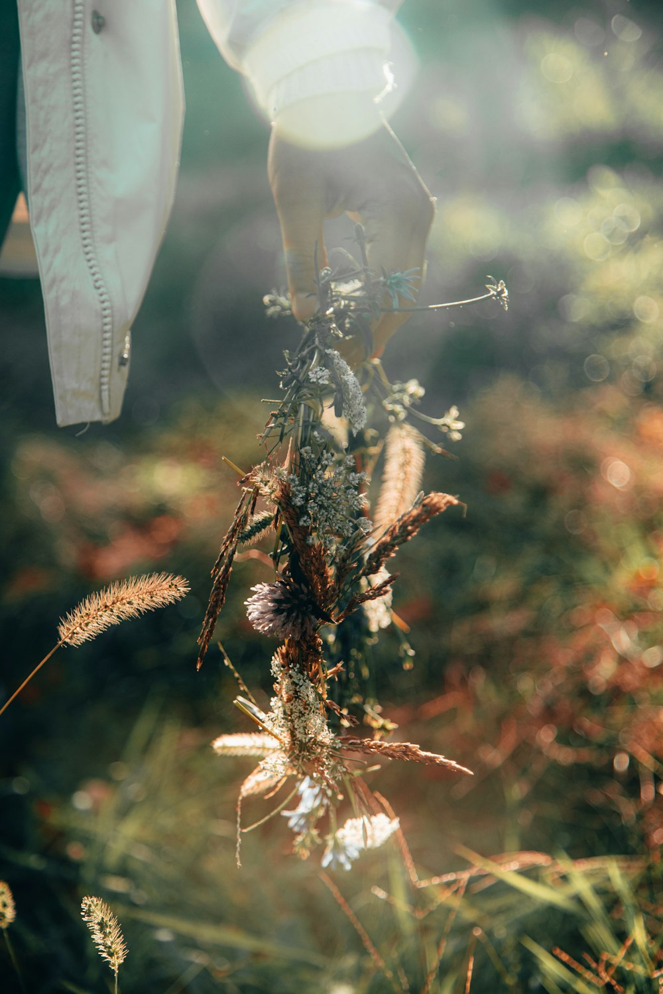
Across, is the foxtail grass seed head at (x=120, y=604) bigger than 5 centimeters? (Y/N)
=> N.
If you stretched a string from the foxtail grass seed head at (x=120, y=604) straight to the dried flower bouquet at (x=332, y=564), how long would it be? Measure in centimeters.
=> About 13.3 centimeters, straight-line.
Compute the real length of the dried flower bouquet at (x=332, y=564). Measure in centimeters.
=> 35.9 centimeters, roughly.
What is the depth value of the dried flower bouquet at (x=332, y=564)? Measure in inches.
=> Roughly 18.3 inches.
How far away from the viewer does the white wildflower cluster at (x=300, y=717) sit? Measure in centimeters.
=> About 44.4 centimeters from the camera.
